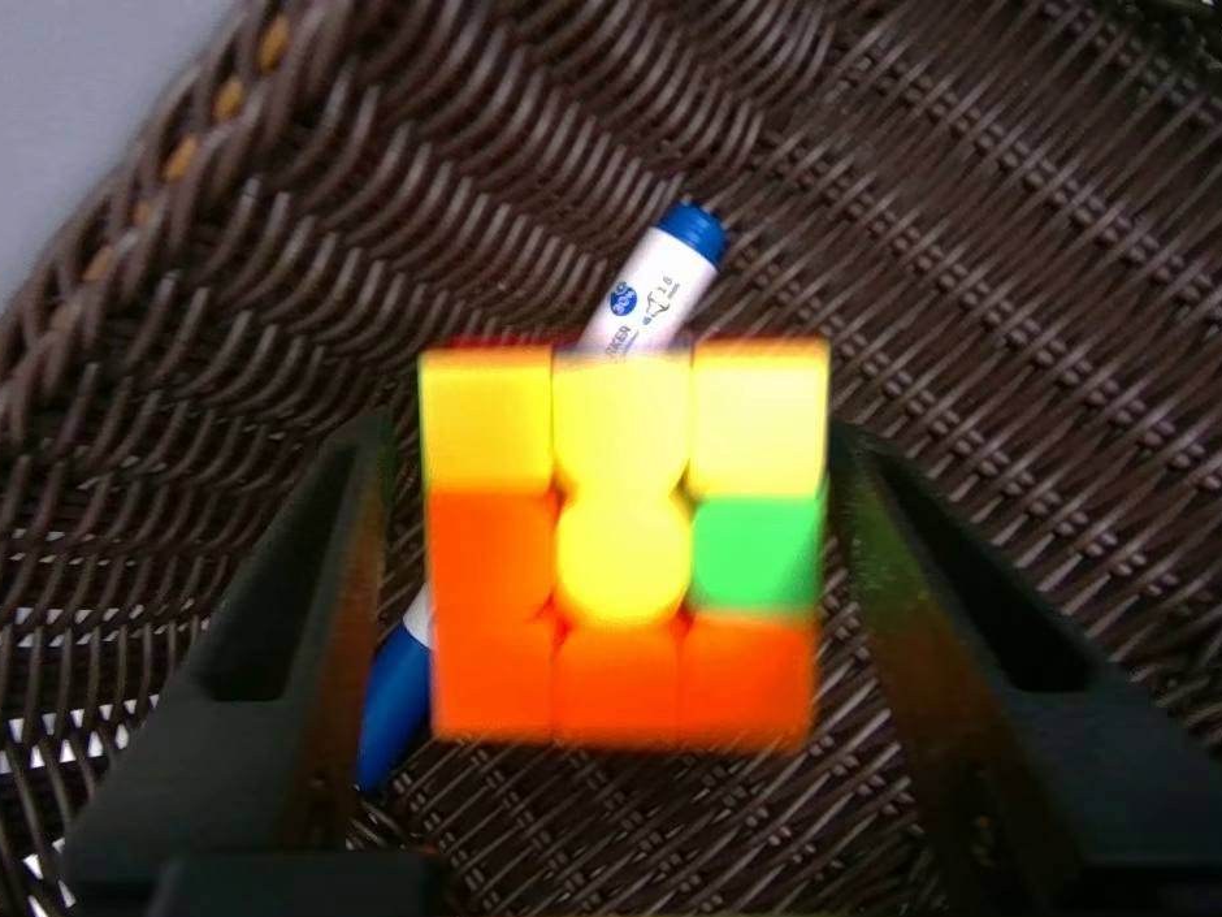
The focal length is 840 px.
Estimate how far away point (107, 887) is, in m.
0.065
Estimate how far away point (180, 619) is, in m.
0.190
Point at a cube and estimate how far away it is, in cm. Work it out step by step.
Location: (759, 379)
Opposite edges: (757, 341), (757, 494)
Size in pixels = 494 − 341 = 153 px
Physical size ≈ 2.3 cm
Depth = focal length × physical size ÷ size in pixels = 840 × 2.3 ÷ 153 = 12.6 cm
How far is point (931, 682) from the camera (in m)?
0.094
